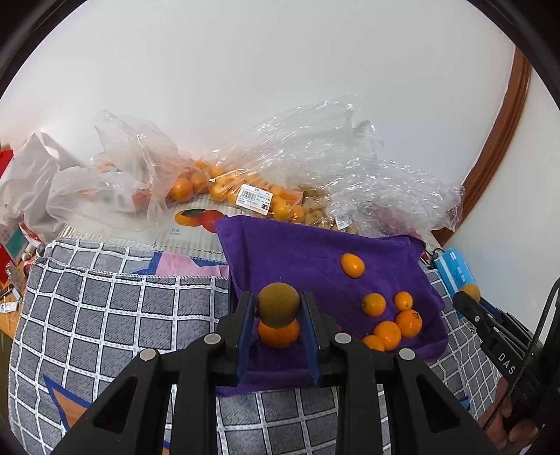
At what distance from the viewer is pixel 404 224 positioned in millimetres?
372

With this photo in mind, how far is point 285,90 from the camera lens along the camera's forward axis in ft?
0.988

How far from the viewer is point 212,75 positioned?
0.864 feet

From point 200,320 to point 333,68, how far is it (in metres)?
0.427

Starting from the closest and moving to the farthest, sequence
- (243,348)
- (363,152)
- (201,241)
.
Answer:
(243,348) < (201,241) < (363,152)

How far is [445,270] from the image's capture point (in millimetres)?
368

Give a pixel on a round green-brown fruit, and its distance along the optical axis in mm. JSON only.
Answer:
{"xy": [279, 304], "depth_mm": 110}

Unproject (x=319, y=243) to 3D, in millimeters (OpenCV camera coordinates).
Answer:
(66, 1, 325)

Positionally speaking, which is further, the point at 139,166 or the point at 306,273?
the point at 306,273

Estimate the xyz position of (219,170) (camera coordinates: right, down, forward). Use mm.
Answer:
(-95, -122, 339)

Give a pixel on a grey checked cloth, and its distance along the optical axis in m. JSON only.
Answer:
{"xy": [122, 315], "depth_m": 0.179}

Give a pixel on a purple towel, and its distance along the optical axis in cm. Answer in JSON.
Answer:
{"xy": [315, 252], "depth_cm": 32.3}

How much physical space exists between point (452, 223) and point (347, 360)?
0.573 m

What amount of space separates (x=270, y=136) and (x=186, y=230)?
19.0 cm

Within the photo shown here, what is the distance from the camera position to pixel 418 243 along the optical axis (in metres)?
0.378

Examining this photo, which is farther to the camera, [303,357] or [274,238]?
[274,238]

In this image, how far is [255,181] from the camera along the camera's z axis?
13.53 inches

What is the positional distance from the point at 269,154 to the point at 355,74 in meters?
0.227

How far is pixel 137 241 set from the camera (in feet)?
0.809

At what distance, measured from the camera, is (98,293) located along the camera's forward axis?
0.596 feet
